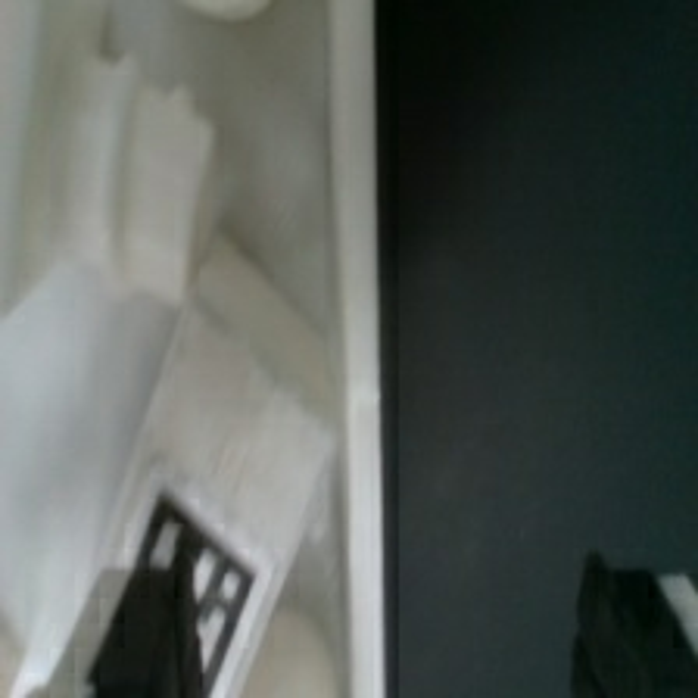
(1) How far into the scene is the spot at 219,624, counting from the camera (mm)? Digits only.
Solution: 97
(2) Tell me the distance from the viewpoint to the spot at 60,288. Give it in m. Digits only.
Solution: 0.111
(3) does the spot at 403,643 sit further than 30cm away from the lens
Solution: nope
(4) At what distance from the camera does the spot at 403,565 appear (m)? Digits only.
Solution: 0.138
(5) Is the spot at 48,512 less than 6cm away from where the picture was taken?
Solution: nope
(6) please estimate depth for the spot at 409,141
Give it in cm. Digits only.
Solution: 11.8
